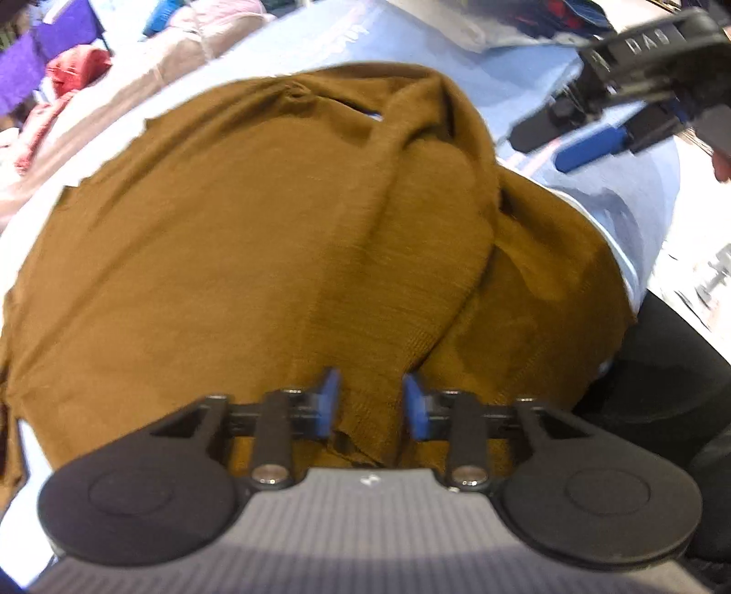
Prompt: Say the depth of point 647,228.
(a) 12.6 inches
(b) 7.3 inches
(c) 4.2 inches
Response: b

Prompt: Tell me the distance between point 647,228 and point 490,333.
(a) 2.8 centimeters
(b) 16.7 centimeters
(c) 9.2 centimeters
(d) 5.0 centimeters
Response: b

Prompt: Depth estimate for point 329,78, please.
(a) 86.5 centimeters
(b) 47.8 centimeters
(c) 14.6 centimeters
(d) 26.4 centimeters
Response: d

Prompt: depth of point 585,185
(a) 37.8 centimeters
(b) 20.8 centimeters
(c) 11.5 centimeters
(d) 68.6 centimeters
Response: b

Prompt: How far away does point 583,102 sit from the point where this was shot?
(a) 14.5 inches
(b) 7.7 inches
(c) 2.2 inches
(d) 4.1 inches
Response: d

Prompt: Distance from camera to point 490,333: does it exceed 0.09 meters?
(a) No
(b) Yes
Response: b

